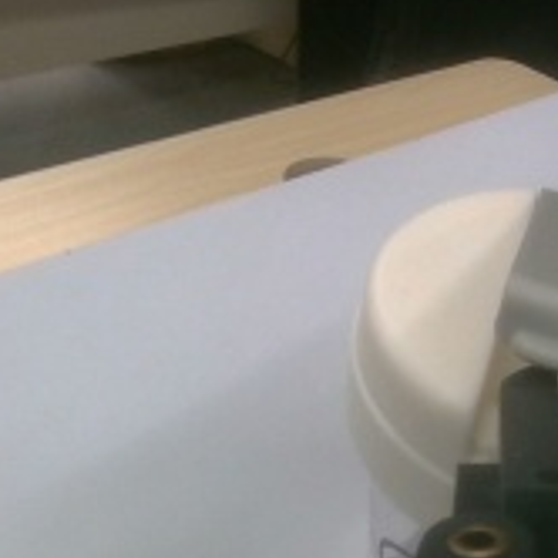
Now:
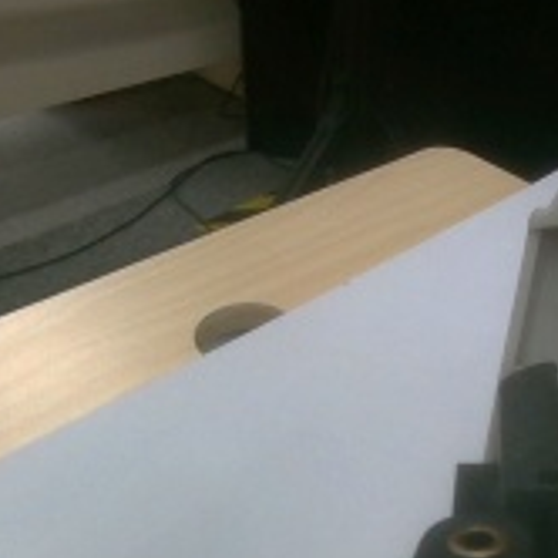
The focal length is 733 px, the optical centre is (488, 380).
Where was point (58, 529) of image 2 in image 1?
[182, 281]
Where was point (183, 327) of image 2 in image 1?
[272, 171]
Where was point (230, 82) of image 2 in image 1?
[281, 50]
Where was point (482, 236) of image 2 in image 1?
[537, 118]
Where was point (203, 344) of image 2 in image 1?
[290, 183]
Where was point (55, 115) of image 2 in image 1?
[113, 74]
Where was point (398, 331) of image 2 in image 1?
[463, 176]
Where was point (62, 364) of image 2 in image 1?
[170, 188]
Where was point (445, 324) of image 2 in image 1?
[504, 175]
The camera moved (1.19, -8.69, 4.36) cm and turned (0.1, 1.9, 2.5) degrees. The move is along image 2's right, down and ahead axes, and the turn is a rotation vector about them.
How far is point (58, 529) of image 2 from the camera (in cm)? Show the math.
In image 1: (182, 281)
Lens distortion: small
With the camera's turn undone = (182, 281) rotated by (-0.1, -1.9, -2.5) degrees = (149, 295)
Shift in y = 295 - 529 = -234 px
Pixels from centre = 295 - 380 = -85 px
Depth = (focal length × move down - pixels from centre × move ahead) / shift = (733 × (-8.69) - (-85) × 4.36) / (-234) = (-6369.77 - (-370.6)) / (-234) = -5999.17 / (-234) = 25.6 cm
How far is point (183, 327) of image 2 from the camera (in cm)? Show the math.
In image 1: (272, 171)
Lens distortion: small
With the camera's turn undone = (272, 171) rotated by (-0.1, -1.9, -2.5) degrees = (236, 180)
Shift in y = 180 - 327 = -147 px
Pixels from centre = 180 - 380 = -200 px
Depth = (focal length × move down - pixels from centre × move ahead) / shift = (733 × (-8.69) - (-200) × 4.36) / (-147) = (-6369.77 - (-872)) / (-147) = -5497.77 / (-147) = 37.4 cm
